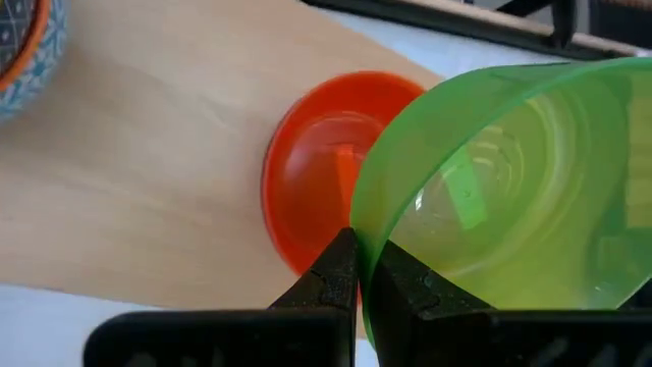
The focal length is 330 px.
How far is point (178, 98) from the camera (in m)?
0.182
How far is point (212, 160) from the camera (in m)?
0.190
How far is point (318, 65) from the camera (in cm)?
21.2
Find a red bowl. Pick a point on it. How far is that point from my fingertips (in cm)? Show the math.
Where the fingertips would meet: at (359, 244), depth: about 11.0 cm
Red bowl: at (321, 173), depth: about 21.0 cm
Ahead = object depth - fingertip depth = 21.0 - 11.0 = 10.0 cm
Right of the fingertips: about -1.5 cm
Down from the fingertips: about -2.7 cm
Total distance = sqrt(ahead^2 + right^2 + down^2) = sqrt(10.0^2 + (-1.5)^2 + (-2.7)^2) = 10.5 cm
